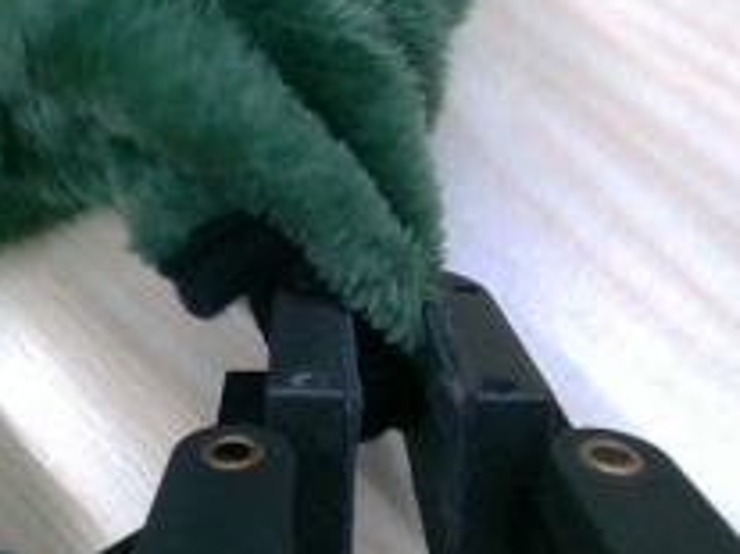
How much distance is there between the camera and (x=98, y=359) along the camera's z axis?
0.415 feet

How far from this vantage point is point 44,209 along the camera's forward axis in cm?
12.9

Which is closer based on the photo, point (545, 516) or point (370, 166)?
point (545, 516)

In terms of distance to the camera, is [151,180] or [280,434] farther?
[151,180]

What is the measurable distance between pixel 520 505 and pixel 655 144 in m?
0.092

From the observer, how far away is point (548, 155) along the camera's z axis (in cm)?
14.4

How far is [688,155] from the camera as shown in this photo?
0.478ft

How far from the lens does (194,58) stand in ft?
0.272

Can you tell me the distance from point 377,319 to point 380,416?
0.011 meters

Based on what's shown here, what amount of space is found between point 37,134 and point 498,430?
74mm

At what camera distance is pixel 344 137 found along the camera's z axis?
9.0cm

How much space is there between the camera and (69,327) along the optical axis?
0.128 m

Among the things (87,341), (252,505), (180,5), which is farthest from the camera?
(87,341)

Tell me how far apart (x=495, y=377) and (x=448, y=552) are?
18 millimetres

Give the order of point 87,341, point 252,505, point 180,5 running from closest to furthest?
point 252,505, point 180,5, point 87,341

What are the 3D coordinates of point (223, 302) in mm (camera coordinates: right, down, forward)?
(-18, 3, 93)

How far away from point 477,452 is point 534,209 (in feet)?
0.247

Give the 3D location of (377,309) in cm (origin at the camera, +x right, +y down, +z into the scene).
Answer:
(0.1, 0.4, 8.6)

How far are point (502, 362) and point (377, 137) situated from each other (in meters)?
0.030

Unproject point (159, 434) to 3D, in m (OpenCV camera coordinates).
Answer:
(-0.034, 0.025, 0.123)

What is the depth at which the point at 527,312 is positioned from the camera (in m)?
0.134

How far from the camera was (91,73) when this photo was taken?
8.5cm
